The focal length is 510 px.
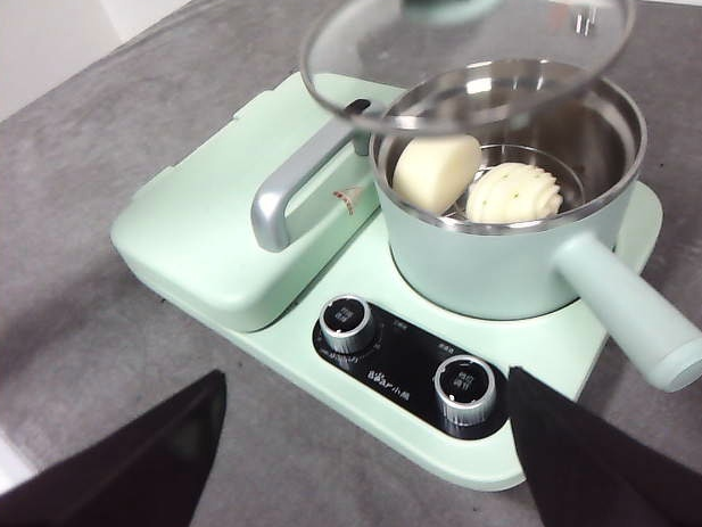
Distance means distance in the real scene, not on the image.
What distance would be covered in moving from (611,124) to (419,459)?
0.731ft

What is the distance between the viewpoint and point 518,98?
1.163ft

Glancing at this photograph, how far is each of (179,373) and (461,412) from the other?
236mm

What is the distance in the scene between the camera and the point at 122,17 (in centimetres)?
137.3

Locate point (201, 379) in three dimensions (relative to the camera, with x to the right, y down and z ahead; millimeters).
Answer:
(-33, 26, 115)

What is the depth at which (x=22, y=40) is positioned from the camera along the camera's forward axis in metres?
1.218

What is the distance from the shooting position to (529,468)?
106mm

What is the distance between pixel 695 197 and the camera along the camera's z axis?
0.420m

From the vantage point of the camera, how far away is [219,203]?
39.1cm

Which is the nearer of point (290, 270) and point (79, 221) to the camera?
point (290, 270)

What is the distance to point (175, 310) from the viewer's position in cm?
45.3

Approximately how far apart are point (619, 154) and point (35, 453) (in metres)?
0.451

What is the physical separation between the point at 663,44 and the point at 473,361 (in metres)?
0.491

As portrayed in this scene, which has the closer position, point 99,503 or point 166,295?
point 99,503

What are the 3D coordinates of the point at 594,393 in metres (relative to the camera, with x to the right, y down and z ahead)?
(0.160, 0.085, 0.335)

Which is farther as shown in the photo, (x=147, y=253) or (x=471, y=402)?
(x=147, y=253)

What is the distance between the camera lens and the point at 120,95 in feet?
2.387

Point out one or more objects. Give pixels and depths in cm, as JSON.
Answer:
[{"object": "steamer", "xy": [503, 258], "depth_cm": 27.6}]
